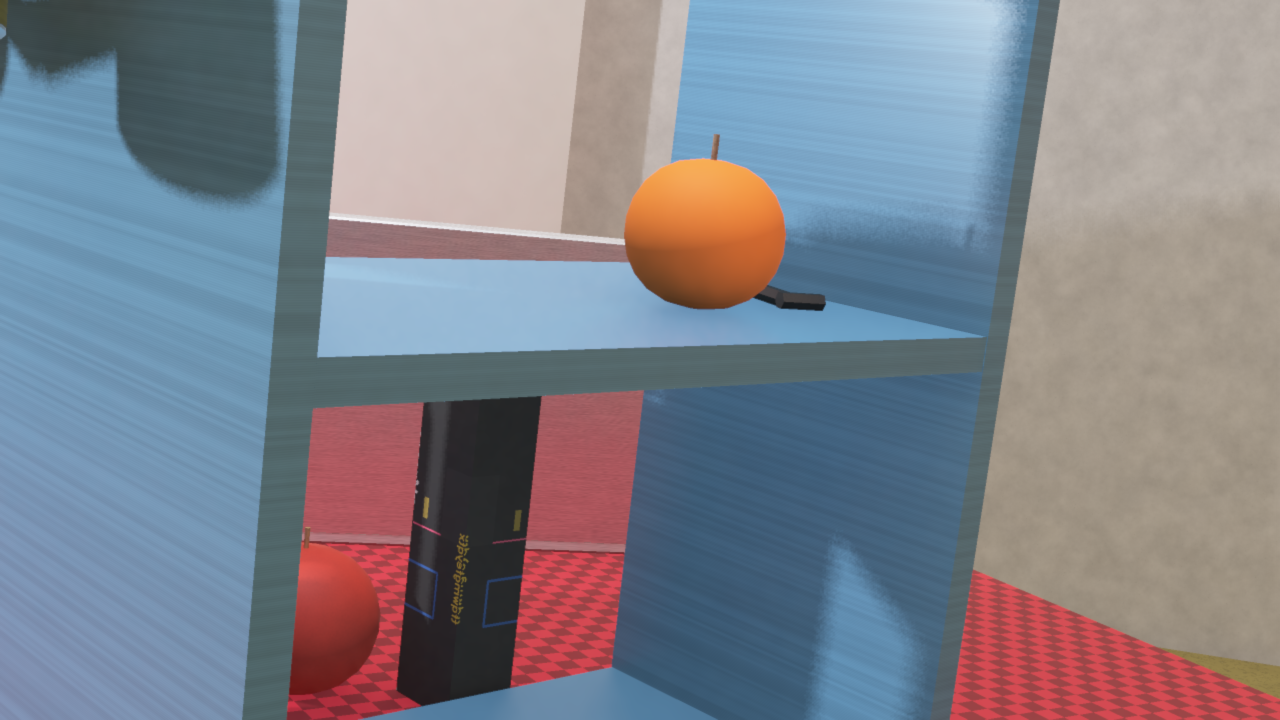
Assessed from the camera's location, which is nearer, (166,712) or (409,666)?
(166,712)

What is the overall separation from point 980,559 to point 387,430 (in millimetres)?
2478

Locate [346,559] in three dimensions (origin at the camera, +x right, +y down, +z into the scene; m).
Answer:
(-0.142, 0.096, 0.800)

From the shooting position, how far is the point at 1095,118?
3170 mm

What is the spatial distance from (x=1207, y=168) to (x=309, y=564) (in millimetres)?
2713

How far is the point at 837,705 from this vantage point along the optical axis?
2.415 ft

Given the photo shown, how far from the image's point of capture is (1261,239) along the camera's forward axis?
10.352ft

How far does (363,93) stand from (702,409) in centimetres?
81.9

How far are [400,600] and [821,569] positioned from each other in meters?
0.31

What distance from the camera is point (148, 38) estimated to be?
49.3cm

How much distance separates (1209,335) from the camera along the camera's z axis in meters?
3.19

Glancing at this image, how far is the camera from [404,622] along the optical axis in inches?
31.90

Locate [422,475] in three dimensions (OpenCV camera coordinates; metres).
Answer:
(-0.105, 0.056, 0.796)

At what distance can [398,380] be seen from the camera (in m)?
0.48

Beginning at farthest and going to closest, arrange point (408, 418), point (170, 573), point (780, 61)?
point (408, 418)
point (780, 61)
point (170, 573)

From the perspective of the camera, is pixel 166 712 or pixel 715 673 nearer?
pixel 166 712

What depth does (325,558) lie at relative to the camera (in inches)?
31.08
